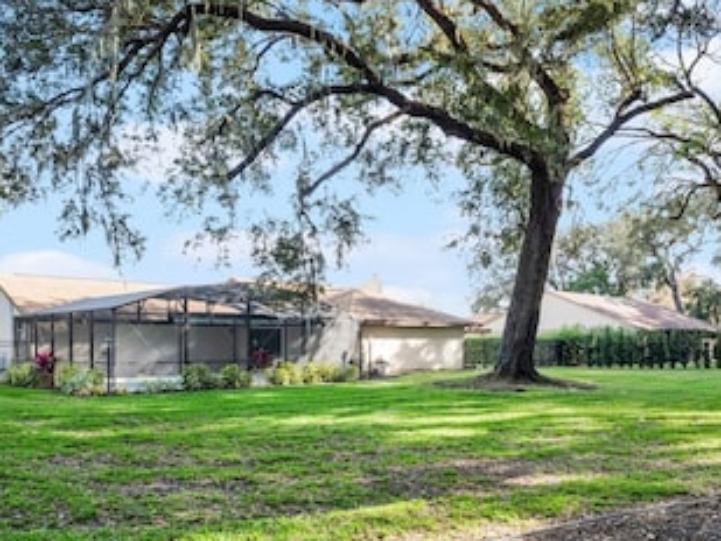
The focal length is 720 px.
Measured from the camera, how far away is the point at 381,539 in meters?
4.79

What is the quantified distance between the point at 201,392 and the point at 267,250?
5.96 metres

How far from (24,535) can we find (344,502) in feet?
7.72

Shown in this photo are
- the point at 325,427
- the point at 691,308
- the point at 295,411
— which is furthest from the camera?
the point at 691,308

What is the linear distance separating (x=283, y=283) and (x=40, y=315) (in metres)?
11.5

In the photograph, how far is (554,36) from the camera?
11.8 meters

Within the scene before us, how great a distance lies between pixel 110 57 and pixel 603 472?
260 inches

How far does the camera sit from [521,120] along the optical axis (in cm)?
1142

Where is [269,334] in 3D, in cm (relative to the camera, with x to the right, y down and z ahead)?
(-304, 225, 2432)

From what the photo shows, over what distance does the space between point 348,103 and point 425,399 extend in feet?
18.8

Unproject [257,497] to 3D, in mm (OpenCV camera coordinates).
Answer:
(-863, 1935, 5919)

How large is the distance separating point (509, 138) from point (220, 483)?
7674 mm

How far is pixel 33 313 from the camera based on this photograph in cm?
2217

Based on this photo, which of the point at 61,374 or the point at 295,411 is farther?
the point at 61,374

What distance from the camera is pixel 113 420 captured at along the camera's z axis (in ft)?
36.0

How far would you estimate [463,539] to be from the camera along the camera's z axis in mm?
4790

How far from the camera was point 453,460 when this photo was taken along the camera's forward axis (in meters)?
7.36

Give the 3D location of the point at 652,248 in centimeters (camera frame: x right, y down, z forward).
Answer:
(1029, -70, 2512)

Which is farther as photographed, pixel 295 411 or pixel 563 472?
pixel 295 411

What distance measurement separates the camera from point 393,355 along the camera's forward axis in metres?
26.4

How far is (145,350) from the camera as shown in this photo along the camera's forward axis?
2220 cm

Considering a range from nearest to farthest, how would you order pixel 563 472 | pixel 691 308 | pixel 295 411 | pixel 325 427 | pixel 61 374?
pixel 563 472 < pixel 325 427 < pixel 295 411 < pixel 61 374 < pixel 691 308
